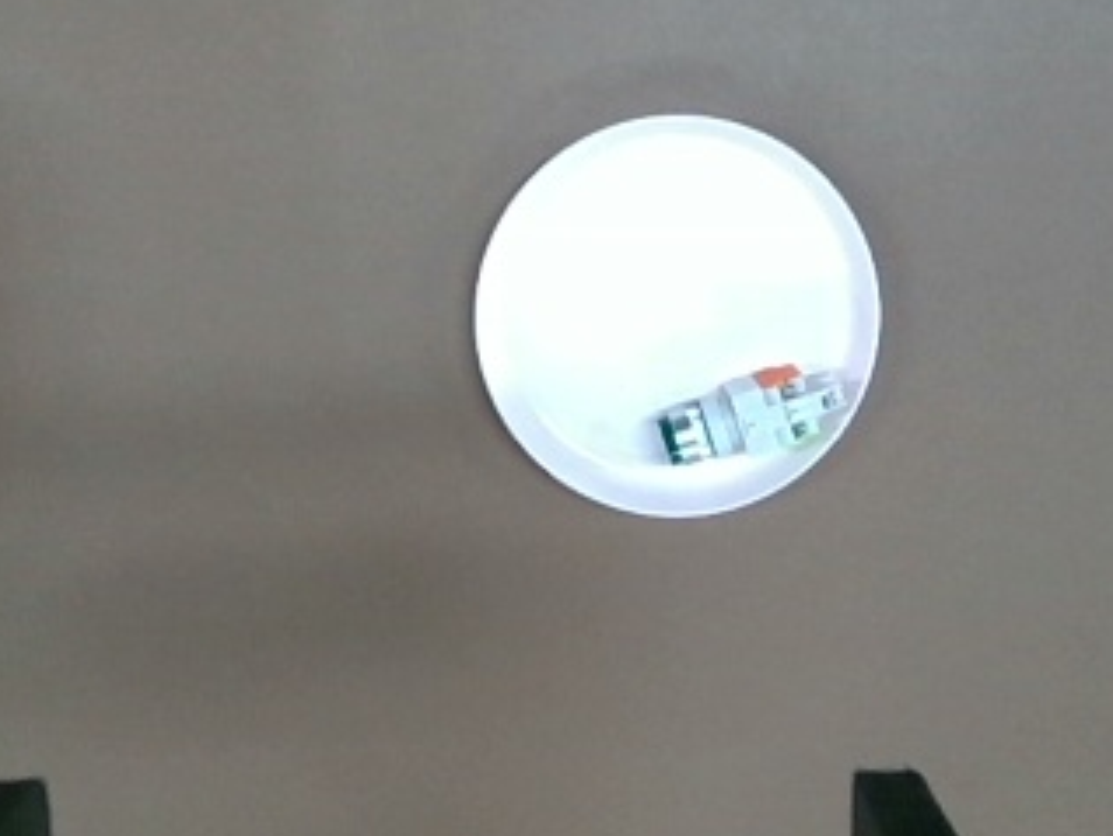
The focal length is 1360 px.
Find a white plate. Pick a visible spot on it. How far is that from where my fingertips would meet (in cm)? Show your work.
Where the fingertips would meet: pixel (454, 799), depth ≈ 16.4 cm
White plate: pixel (680, 257), depth ≈ 62.6 cm
Forward = object depth - fingertip depth = 62.6 - 16.4 = 46.2 cm
Right of the fingertips ≈ 7.4 cm
Down from the fingertips ≈ -8.2 cm
Total distance = sqrt(forward^2 + right^2 + down^2) = sqrt(46.2^2 + 7.4^2 + (-8.2)^2) = 47.5 cm
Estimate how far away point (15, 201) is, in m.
0.639
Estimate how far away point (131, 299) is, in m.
0.642
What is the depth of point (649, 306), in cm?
62.9
